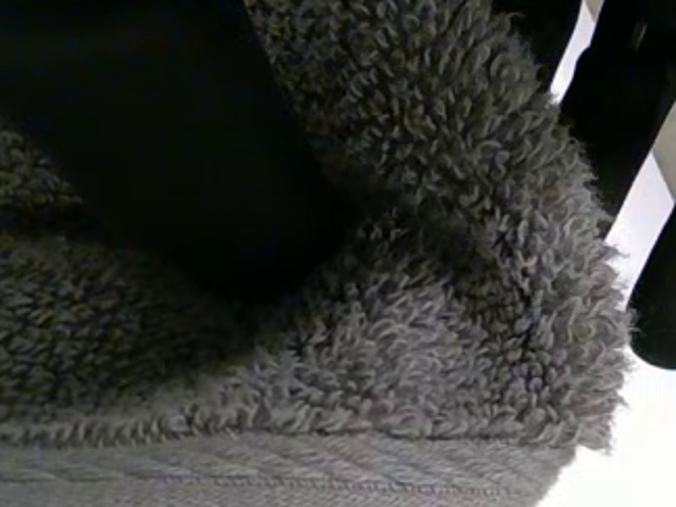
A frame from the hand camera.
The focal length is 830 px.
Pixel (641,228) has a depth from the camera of 54 centimeters.
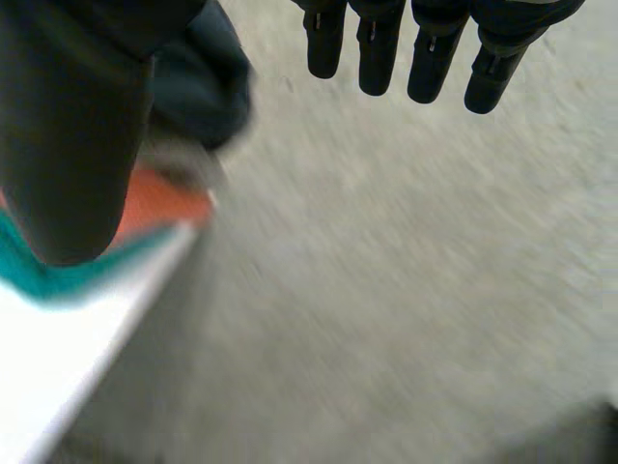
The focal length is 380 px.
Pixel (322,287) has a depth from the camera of 75 centimeters.
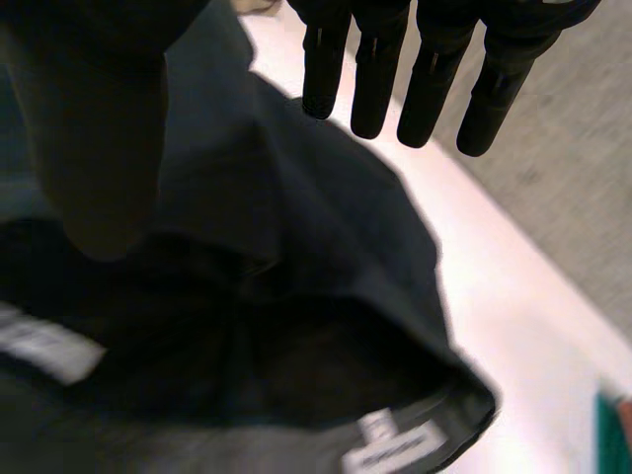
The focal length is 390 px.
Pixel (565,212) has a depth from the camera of 64 centimeters.
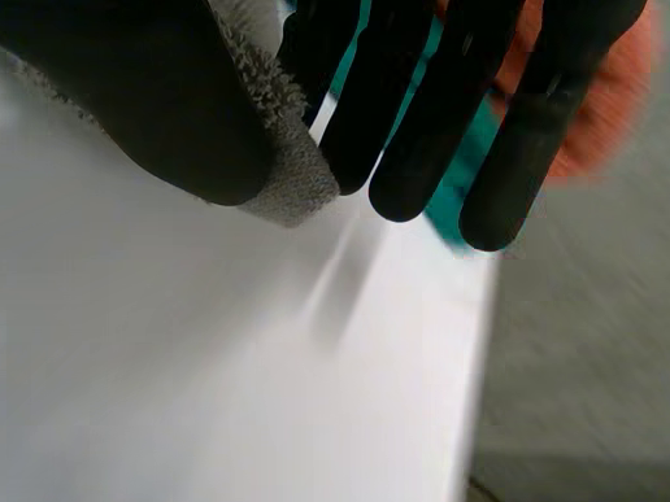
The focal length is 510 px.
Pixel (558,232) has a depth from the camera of 77 centimeters.
